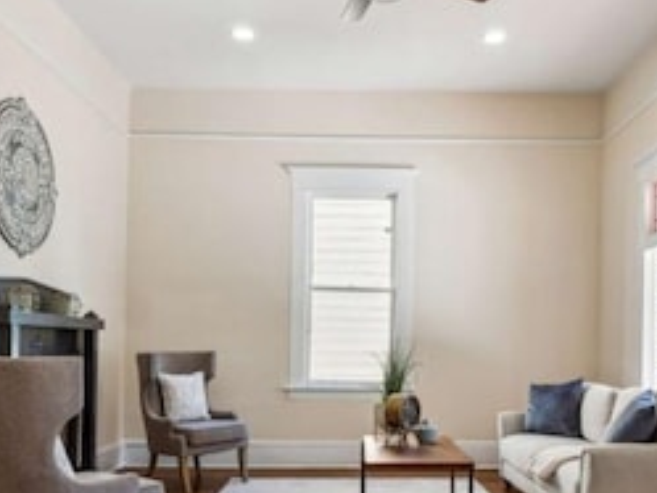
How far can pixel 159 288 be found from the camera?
6.31m

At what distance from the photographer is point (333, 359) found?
6164 millimetres

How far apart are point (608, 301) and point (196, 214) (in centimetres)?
363

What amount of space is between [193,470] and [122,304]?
1.74m

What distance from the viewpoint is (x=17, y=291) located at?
3904 mm

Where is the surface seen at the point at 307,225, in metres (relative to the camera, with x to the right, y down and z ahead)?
(-0.16, -0.14, 6.31)

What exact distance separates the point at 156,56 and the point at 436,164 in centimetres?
242

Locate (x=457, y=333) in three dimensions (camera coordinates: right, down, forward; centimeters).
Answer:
(115, 79, 610)

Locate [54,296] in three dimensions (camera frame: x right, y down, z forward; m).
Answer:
(-1.60, 0.33, 4.31)

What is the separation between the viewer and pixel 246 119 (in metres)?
6.41

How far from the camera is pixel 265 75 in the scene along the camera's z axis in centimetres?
609

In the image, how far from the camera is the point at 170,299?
6293 mm

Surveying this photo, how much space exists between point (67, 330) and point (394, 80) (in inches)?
130

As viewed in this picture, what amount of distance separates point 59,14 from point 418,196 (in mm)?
3022

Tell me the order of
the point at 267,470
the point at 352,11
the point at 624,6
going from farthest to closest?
the point at 267,470 → the point at 624,6 → the point at 352,11

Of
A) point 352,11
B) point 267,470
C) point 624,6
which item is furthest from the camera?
point 267,470

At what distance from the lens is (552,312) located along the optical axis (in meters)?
6.10

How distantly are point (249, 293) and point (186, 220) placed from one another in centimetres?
84

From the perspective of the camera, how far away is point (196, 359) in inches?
229

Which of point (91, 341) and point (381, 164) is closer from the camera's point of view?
point (91, 341)

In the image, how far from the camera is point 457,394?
19.8ft

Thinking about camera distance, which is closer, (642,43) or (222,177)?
(642,43)
